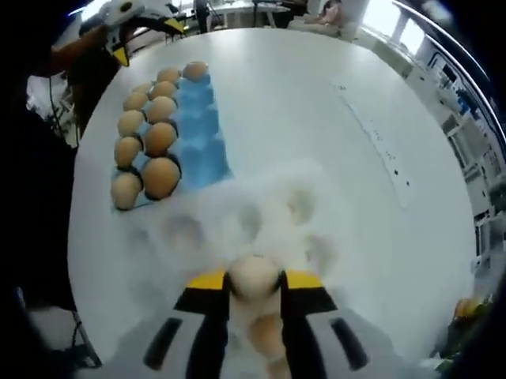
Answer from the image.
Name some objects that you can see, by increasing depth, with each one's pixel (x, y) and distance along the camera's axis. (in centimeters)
- white egg tray: [292, 215]; 14.0 cm
- blue egg carton: [198, 149]; 16.1 cm

